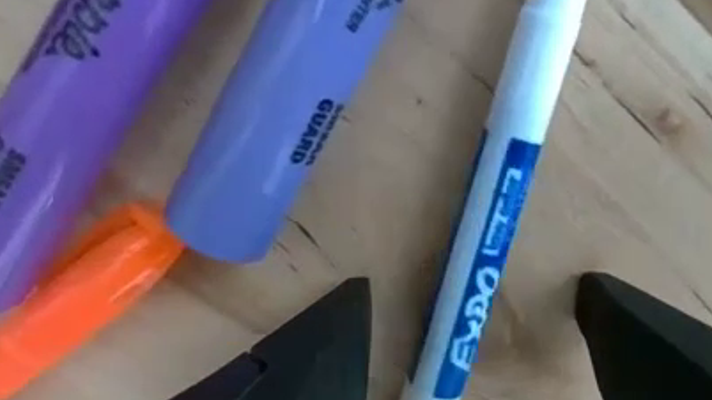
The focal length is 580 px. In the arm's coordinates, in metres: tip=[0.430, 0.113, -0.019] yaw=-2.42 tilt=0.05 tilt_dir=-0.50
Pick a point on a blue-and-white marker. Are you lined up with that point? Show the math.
Blue-and-white marker: pixel (489, 236)
Spot straight below the gripper: (485, 297)
Error right in the image ≈ -0.001 m
Error up in the image ≈ 0.018 m
Image right, in the arm's axes = (cos(yaw), sin(yaw)) = (cos(-2.42), sin(-2.42)) = (-0.751, -0.661)
Image up, in the arm's axes = (-sin(yaw), cos(yaw)) = (0.661, -0.751)
Move = error right · image right + error up · image up = -0.001 · (-0.751, -0.661) + 0.018 · (0.661, -0.751) = (0.013, -0.013) m
Target = tip + move = (0.430, 0.113) + (0.013, -0.013) = (0.443, 0.100) m
Length of the move = √(0.013² + (-0.013)²) = 0.018 m
Lined up (within 0.02 m)? 0.018 < 0.02, so yes
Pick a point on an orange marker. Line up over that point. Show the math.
Orange marker: pixel (43, 323)
Spot straight below the gripper: (485, 297)
Error right in the image ≈ -0.073 m
Error up in the image ≈ 0.003 m
Image right, in the arm's axes = (cos(yaw), sin(yaw)) = (cos(-2.42), sin(-2.42)) = (-0.751, -0.661)
Image up, in the arm's axes = (-sin(yaw), cos(yaw)) = (0.661, -0.751)
Move = error right · image right + error up · image up = -0.073 · (-0.751, -0.661) + 0.003 · (0.661, -0.751) = (0.057, 0.046) m
Target = tip + move = (0.430, 0.113) + (0.057, 0.046) = (0.487, 0.159) m
Length of the move = √(0.057² + 0.046²) = 0.073 m
Lined up already (within 0.02 m)? 0.073 ≥ 0.02, so no
